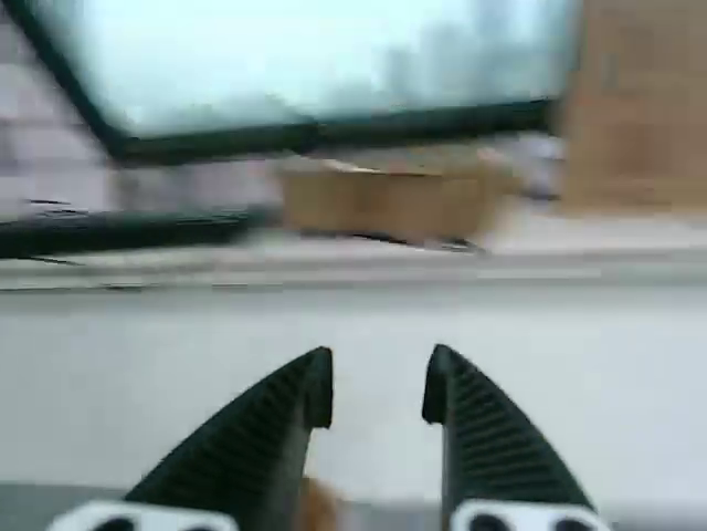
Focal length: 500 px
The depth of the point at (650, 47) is 362 millimeters.
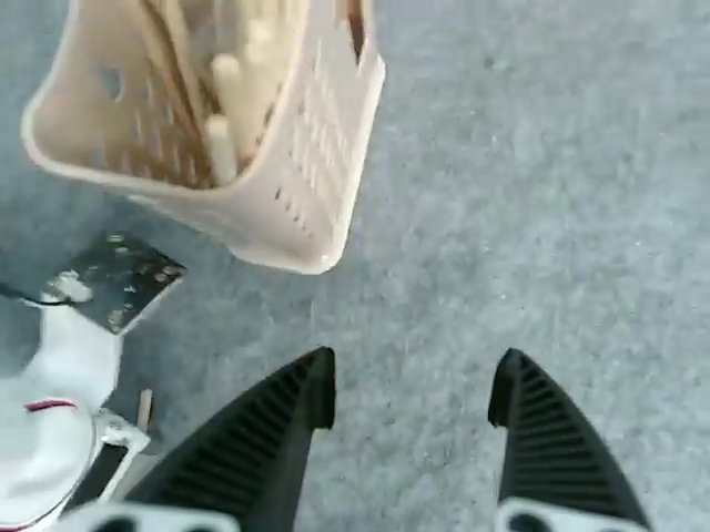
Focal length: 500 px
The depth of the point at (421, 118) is 302 millimeters.
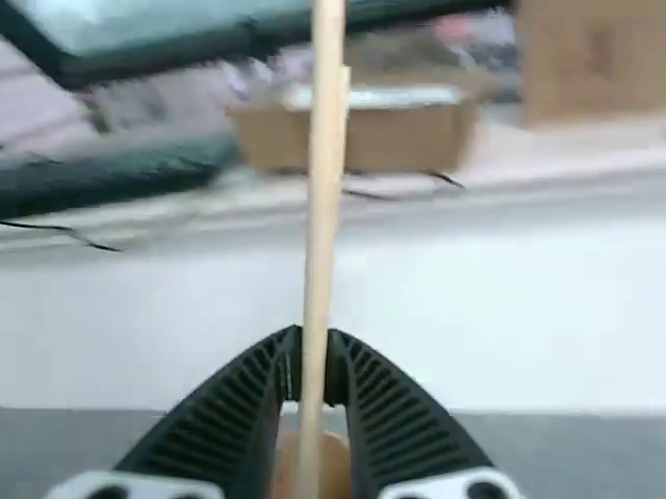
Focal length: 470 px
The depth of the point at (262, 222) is 427 millimeters.
